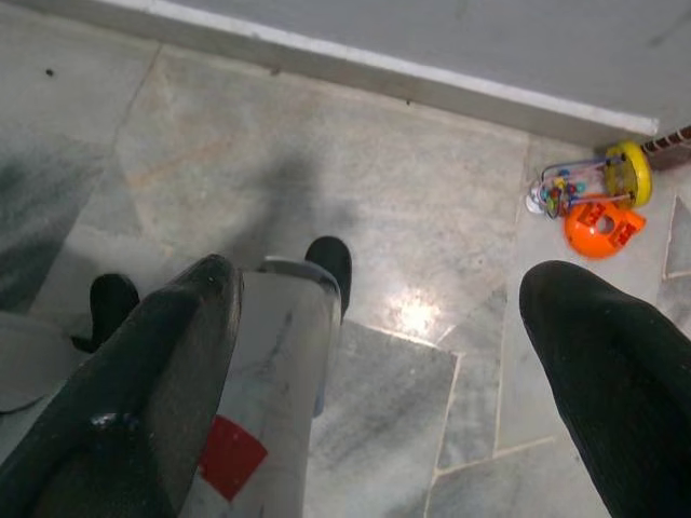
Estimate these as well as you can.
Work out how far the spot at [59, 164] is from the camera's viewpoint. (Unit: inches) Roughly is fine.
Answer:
It's roughly 26in from the lens.
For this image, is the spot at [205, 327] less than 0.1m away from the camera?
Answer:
Yes.
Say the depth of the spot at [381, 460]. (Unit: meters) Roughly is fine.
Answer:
About 0.63m.
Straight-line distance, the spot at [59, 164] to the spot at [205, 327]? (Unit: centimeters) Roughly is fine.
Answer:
Close to 72cm.
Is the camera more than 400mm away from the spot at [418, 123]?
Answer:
Yes.
